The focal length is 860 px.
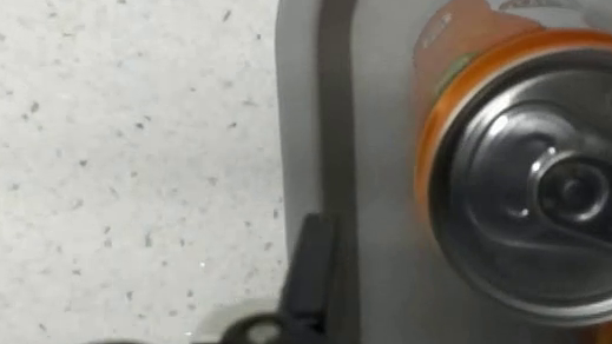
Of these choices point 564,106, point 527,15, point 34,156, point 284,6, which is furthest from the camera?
point 34,156

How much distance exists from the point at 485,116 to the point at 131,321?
17.5cm

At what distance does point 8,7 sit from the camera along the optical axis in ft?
0.858

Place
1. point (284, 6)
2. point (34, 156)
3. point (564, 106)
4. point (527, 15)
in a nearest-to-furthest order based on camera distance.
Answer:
point (564, 106) < point (527, 15) < point (284, 6) < point (34, 156)

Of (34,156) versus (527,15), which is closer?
(527,15)

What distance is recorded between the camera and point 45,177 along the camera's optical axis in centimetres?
27.7

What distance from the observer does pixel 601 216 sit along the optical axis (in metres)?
0.151

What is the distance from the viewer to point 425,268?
0.890 ft

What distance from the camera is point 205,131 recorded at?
0.268m

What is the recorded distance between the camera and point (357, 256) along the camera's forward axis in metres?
0.272

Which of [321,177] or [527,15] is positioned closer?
[527,15]

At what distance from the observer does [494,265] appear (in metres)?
0.157

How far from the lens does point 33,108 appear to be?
0.270m

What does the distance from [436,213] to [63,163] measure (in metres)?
0.154

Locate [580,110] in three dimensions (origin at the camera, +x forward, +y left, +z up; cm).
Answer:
(14.7, -4.8, 1.1)

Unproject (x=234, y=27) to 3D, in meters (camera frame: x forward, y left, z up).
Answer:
(0.257, 0.021, 0.043)

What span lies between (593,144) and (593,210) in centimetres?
1.2

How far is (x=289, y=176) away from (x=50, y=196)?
0.260 ft

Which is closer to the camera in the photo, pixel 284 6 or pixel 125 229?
pixel 284 6

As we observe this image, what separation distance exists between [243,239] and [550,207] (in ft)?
0.464

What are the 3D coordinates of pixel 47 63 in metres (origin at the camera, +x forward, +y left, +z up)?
(0.266, 0.075, 0.033)

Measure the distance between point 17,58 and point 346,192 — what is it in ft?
0.344

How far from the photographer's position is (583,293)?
0.516 ft
